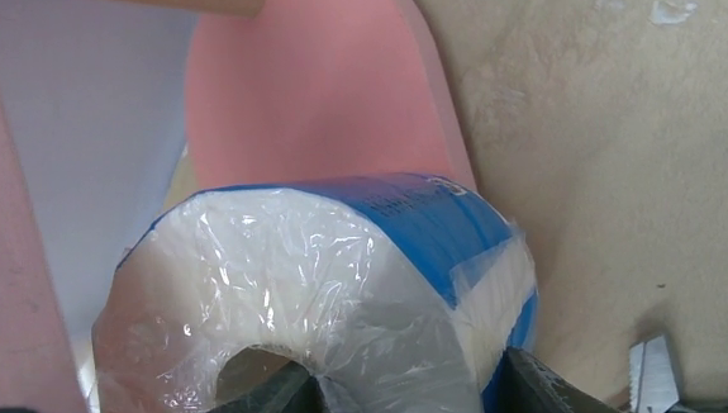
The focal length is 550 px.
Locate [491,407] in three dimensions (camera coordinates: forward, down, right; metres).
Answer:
(0.119, 0.045, 0.028)

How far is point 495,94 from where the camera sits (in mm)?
238

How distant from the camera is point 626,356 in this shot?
0.707 feet

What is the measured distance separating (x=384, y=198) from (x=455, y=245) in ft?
0.073

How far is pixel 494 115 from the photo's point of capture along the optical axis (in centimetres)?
24.0

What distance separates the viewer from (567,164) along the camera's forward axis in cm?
22.1

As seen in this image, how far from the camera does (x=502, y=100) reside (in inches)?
9.31

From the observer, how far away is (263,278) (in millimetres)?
128

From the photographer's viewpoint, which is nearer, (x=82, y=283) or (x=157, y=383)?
(x=157, y=383)

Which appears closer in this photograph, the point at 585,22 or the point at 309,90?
the point at 585,22

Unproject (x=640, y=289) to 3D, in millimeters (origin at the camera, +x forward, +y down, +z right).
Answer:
(208, 33, 111)

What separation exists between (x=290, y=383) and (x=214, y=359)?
3.1cm

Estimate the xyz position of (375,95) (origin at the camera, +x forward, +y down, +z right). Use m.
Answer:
(0.248, -0.049, 0.006)

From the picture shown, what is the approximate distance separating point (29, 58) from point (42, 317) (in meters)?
0.249

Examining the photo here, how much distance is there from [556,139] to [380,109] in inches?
3.08

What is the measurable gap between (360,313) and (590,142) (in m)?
0.141

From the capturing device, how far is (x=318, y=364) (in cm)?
12.1

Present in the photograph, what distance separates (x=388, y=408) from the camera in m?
0.118

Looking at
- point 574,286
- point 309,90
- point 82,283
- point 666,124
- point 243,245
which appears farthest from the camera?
point 82,283

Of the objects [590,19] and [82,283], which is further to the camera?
[82,283]

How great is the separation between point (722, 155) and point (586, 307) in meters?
0.081

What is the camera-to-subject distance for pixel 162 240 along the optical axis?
139 mm

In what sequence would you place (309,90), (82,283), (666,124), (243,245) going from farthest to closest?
(82,283) > (309,90) > (666,124) > (243,245)
